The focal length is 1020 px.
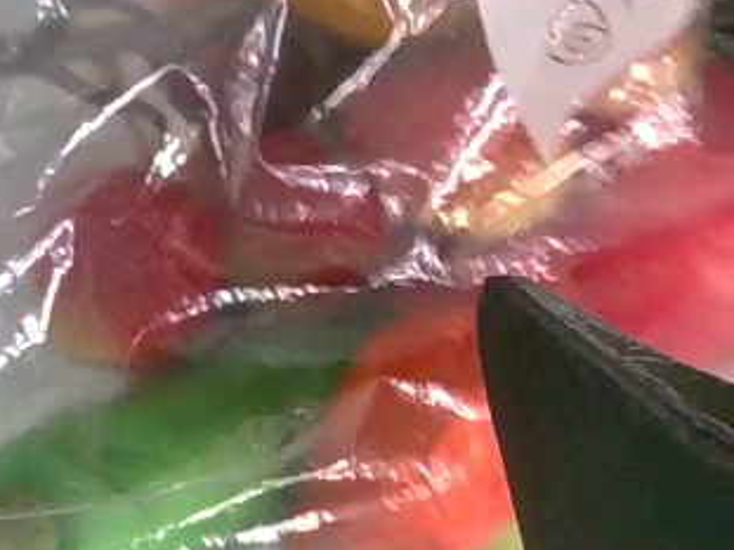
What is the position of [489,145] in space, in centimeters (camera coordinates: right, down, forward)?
(1.8, -2.1, 16.3)

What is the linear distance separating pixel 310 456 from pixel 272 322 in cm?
2.2

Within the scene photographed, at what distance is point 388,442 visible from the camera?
0.556 ft

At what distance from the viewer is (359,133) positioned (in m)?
0.161

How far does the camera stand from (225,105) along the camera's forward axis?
15.8 centimetres

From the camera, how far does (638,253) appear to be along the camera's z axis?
0.665 feet

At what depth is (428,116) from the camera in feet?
0.523

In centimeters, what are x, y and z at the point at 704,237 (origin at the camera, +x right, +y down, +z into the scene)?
(6.4, -0.8, 21.0)

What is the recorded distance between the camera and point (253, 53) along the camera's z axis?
0.159 m

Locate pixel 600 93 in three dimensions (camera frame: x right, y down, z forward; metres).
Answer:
(0.036, -0.029, 0.167)

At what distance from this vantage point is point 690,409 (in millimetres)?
105

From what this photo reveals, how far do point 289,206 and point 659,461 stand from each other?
0.078 meters

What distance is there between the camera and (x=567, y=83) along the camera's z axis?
0.162 meters

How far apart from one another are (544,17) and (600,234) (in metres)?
0.053

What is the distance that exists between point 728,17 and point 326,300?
0.367ft

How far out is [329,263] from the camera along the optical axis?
16.5 cm

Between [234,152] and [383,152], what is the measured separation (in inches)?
0.92
